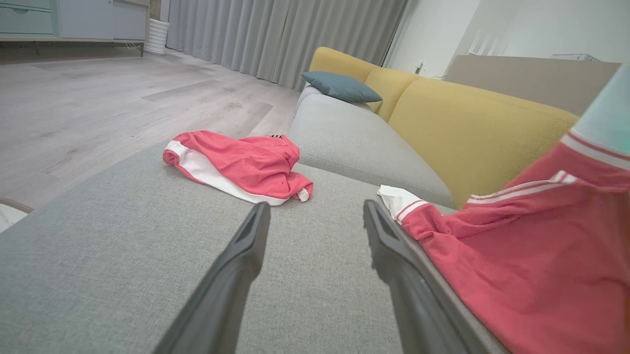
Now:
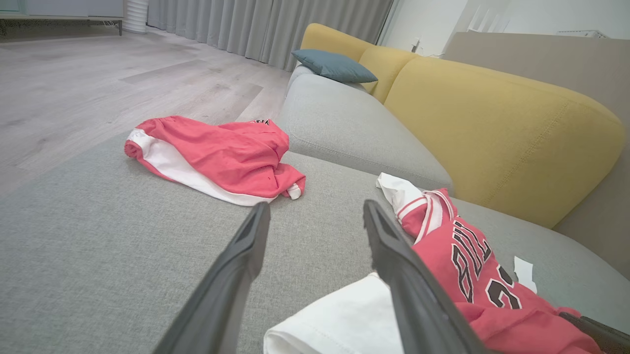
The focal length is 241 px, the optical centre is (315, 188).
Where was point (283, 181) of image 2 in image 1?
[294, 185]
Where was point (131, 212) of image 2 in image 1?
[171, 206]
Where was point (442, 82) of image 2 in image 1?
[442, 102]
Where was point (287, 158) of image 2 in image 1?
[297, 168]
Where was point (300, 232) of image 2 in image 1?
[308, 227]
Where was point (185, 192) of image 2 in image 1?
[213, 193]
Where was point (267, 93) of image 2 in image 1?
[277, 111]
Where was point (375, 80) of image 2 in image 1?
[380, 100]
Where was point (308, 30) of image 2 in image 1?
[316, 53]
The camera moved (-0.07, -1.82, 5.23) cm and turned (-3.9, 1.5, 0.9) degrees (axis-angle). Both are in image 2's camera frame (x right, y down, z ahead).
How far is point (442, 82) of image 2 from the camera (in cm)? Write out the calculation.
In image 1: (442, 102)
Lens distortion: small
Corrected for the turn = (442, 102) rotated by (3.9, -1.5, -0.9) degrees = (436, 82)
Parallax in x = 436 - 442 = -6 px, too small to triangulate
Depth by eye: about 100.7 cm
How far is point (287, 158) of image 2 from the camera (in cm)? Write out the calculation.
In image 1: (297, 168)
Lens distortion: small
Corrected for the turn = (297, 168) rotated by (3.9, -1.5, -0.9) degrees = (290, 152)
Parallax in y = 152 - 158 = -6 px, too small to triangulate
Depth by eye: about 42.1 cm
